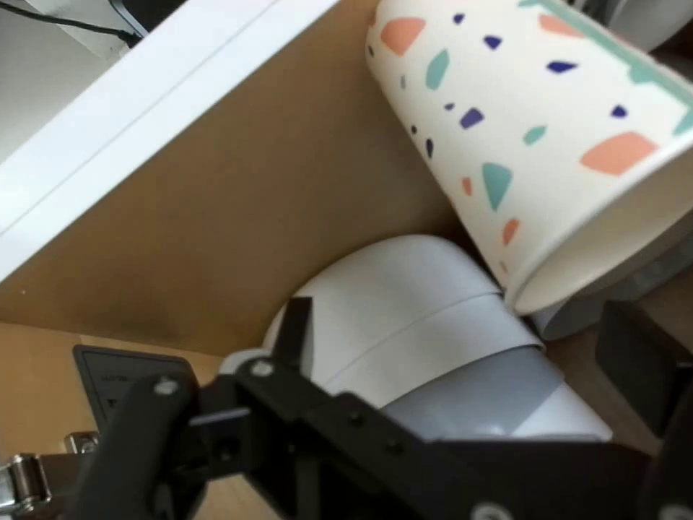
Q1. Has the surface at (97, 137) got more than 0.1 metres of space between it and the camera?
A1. yes

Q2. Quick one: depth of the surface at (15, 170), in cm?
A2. 21.4 centimetres.

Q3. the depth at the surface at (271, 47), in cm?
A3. Somewhere near 18.4 centimetres.

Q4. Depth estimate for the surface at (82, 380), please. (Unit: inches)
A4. The surface at (82, 380) sits about 9.3 inches away.

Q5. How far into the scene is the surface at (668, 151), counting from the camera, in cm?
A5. Close to 12.3 centimetres.

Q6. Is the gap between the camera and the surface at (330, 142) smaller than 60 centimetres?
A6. yes

